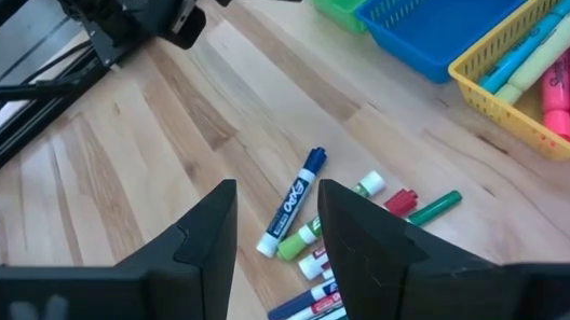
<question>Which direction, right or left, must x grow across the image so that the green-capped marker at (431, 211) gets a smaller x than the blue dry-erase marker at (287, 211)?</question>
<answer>left</answer>
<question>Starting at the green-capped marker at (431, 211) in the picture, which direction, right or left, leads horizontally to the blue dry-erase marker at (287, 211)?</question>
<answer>left</answer>
